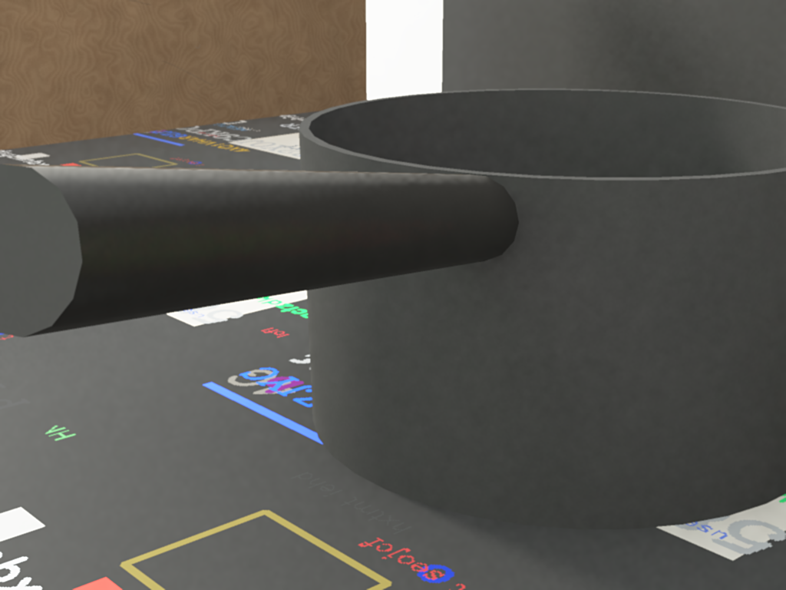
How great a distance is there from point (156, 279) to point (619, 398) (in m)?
0.176

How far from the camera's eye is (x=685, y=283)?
1.008ft

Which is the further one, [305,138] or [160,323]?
[160,323]

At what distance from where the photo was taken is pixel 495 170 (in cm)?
46.2

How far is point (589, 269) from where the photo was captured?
0.304 metres

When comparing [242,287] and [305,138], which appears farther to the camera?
[305,138]

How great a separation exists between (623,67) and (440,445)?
28.60 inches

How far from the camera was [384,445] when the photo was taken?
346 mm

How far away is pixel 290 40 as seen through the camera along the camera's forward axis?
39.89 inches

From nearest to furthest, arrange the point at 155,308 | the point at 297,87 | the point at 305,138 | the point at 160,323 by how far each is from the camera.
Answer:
1. the point at 155,308
2. the point at 305,138
3. the point at 160,323
4. the point at 297,87

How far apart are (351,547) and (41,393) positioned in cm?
15.4

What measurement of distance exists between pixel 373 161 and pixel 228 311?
0.663 ft

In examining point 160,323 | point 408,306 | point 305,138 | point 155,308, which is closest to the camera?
point 155,308

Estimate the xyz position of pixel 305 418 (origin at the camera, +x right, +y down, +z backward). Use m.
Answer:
(-0.028, 0.040, -0.400)

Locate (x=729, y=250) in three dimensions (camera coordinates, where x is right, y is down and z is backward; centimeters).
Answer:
(8.4, -1.1, -30.8)

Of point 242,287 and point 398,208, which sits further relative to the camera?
point 398,208

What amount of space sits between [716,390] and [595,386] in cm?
3.3

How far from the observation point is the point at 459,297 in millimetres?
317

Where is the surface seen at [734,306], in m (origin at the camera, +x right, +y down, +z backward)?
(0.087, 0.003, -0.313)

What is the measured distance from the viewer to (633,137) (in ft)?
1.490

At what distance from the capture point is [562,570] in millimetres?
306

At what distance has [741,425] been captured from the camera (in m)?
0.327

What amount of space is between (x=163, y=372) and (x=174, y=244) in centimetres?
27.9
